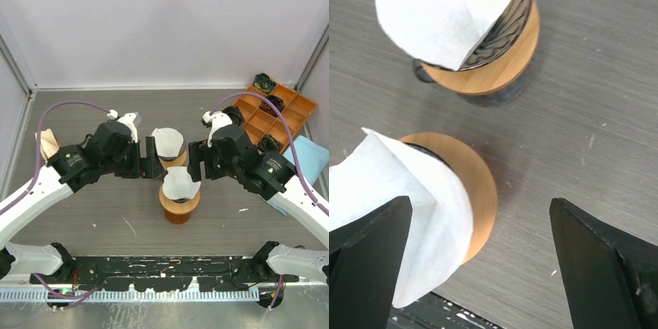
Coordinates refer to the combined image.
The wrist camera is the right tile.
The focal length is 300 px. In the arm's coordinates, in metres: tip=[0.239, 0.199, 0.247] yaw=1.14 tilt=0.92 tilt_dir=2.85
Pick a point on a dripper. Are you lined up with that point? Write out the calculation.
Dripper: at (478, 192)
Spot straight below the gripper: (514, 187)
Error right in the image ≈ -0.019 m
Error up in the image ≈ 0.001 m
Image right, in the arm's axes = (cos(yaw), sin(yaw)) = (cos(1.14), sin(1.14)) = (0.418, 0.909)
Image up, in the arm's axes = (-sin(yaw), cos(yaw)) = (-0.909, 0.418)
Move = error right · image right + error up · image up = -0.019 · (0.418, 0.909) + 0.001 · (-0.909, 0.418) = (-0.009, -0.017) m
New position = tip + move = (0.239, 0.199) + (-0.009, -0.017) = (0.230, 0.182) m
Distance to move = √((-0.009)² + (-0.017)²) = 0.019 m
Lined up (within 0.02 m)? 0.019 < 0.02, so yes
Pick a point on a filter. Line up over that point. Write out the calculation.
Filter: at (403, 171)
Spot straight below the gripper: (514, 187)
Error right in the image ≈ -0.046 m
Error up in the image ≈ 0.017 m
Image right, in the arm's axes = (cos(yaw), sin(yaw)) = (cos(1.14), sin(1.14)) = (0.418, 0.909)
Image up, in the arm's axes = (-sin(yaw), cos(yaw)) = (-0.909, 0.418)
Move = error right · image right + error up · image up = -0.046 · (0.418, 0.909) + 0.017 · (-0.909, 0.418) = (-0.035, -0.035) m
New position = tip + move = (0.239, 0.199) + (-0.035, -0.035) = (0.204, 0.164) m
Distance to move = √((-0.035)² + (-0.035)²) = 0.049 m
Lined up to begin with (within 0.02 m)? 0.049 ≥ 0.02, so no
